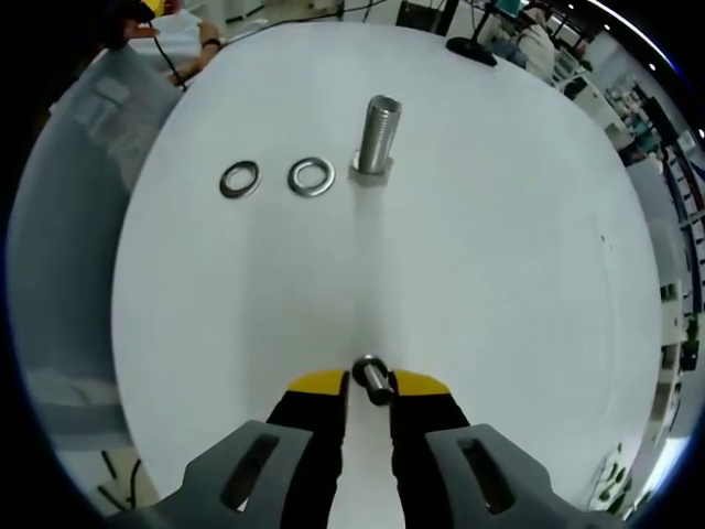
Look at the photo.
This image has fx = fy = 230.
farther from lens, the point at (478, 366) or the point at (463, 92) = The point at (463, 92)
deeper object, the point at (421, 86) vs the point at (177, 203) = The point at (421, 86)
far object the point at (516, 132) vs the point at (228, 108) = The point at (516, 132)
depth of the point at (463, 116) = 20.1 centimetres
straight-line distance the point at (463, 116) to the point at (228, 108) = 25.6 centimetres
